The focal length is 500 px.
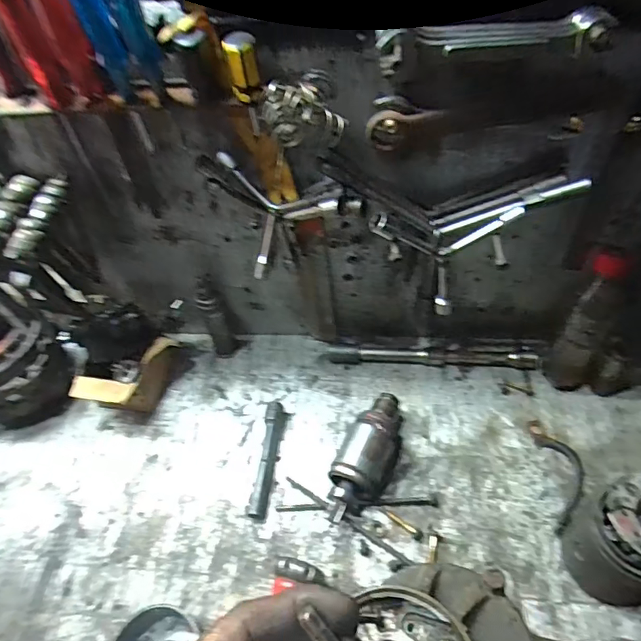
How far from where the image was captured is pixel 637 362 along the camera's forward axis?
557mm

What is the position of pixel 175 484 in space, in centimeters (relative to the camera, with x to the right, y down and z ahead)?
(-16.3, 18.5, 56.0)

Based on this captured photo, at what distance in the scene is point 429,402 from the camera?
598 millimetres

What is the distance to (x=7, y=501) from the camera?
1.863ft

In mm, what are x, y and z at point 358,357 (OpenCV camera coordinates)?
(49, 47, 634)

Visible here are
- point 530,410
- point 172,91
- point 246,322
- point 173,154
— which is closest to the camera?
point 172,91

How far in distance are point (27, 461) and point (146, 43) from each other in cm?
49.3

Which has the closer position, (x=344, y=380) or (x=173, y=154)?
(x=173, y=154)

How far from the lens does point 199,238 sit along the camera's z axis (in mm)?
559

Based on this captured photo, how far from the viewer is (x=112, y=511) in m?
0.548

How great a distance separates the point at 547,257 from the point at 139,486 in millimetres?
514

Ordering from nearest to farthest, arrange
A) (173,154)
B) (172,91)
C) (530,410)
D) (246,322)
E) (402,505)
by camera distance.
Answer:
(172,91), (173,154), (402,505), (530,410), (246,322)

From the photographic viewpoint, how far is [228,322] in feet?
2.105

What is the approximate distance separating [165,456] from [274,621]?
41.7 cm

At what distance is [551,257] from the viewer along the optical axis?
0.525 metres

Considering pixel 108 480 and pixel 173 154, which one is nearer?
pixel 173 154

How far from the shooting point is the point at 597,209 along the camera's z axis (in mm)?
478

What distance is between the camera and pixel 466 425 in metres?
0.574

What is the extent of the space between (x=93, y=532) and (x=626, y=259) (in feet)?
2.020

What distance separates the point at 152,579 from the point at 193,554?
43 mm

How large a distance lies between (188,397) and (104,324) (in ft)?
0.443

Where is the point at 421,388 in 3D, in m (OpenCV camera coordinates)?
(0.124, 0.084, 0.614)
